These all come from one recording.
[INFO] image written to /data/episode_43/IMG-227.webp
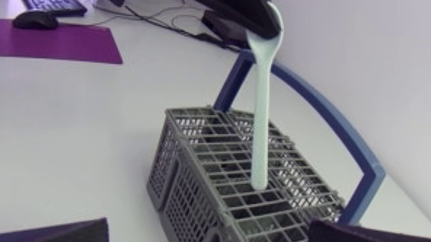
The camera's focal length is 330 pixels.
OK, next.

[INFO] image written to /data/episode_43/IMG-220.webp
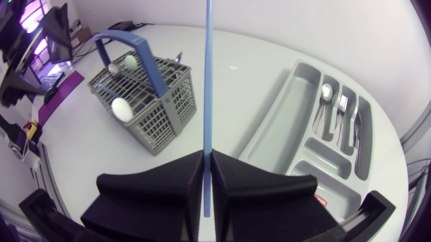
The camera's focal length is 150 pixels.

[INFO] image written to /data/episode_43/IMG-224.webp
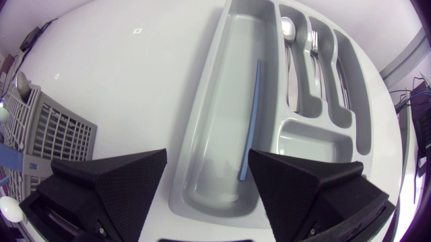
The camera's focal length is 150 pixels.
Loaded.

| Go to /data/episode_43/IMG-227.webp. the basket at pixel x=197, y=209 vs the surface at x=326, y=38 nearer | the basket at pixel x=197, y=209 |
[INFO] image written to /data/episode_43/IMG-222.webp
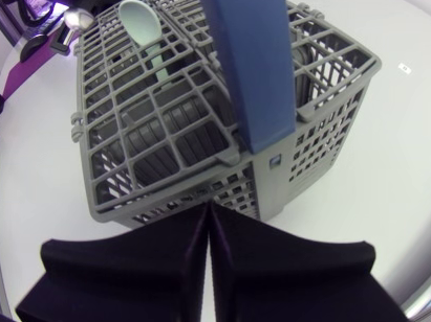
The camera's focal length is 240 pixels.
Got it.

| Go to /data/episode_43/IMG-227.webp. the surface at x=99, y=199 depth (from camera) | 38 centimetres |
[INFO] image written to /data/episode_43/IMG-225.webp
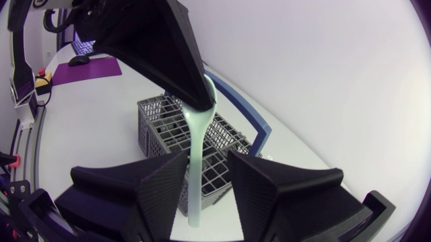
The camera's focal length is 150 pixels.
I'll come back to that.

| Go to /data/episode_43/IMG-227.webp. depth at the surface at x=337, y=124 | 25 centimetres |
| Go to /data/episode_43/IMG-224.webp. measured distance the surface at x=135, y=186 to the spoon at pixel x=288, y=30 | 32 centimetres |
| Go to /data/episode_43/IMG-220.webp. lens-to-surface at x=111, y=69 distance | 23 centimetres |
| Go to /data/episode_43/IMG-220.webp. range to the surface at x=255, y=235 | 3 centimetres |
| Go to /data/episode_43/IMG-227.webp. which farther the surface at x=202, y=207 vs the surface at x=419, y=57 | the surface at x=419, y=57 |
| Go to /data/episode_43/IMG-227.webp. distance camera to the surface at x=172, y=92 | 68 centimetres |
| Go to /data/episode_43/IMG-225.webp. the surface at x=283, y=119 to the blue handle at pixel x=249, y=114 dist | 57 centimetres |
